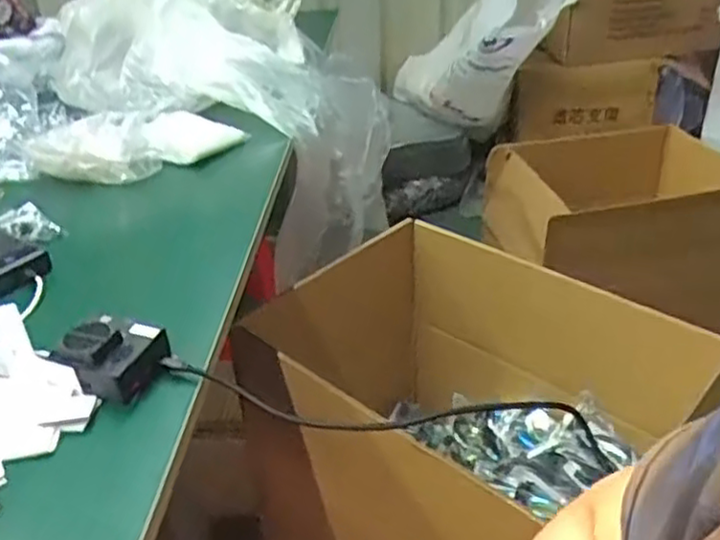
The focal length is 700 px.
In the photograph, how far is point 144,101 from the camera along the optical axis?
1135 millimetres

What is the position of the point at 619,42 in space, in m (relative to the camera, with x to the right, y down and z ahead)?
(0.886, -0.775, 2.384)

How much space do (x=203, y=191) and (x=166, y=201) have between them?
5.7 centimetres

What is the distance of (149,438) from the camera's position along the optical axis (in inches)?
21.96

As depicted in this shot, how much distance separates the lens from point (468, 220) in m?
2.499

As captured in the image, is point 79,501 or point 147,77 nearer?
point 79,501

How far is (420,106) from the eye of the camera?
239.5 cm

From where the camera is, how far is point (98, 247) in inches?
41.13

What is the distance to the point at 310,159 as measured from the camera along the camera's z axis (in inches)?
45.15

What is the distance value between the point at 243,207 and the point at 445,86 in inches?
52.67

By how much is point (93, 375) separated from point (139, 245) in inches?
20.85

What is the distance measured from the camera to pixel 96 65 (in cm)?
122.5

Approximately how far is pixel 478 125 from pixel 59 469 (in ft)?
6.925

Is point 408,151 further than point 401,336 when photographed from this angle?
Yes

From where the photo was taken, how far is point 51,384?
23.25 inches

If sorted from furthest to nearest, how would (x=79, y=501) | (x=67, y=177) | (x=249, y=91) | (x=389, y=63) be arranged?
(x=389, y=63) > (x=249, y=91) > (x=67, y=177) > (x=79, y=501)

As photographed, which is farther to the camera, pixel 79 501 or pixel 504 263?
pixel 504 263

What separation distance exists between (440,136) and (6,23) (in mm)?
1398

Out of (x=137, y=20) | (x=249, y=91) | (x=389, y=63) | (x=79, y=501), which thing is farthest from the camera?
(x=389, y=63)

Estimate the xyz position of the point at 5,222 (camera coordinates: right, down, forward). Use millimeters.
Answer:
(-443, -59, 873)

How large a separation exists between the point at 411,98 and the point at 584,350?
1.631m

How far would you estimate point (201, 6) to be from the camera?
1.227 metres

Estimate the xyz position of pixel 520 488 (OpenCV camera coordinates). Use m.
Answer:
(0.212, 0.289, 0.925)
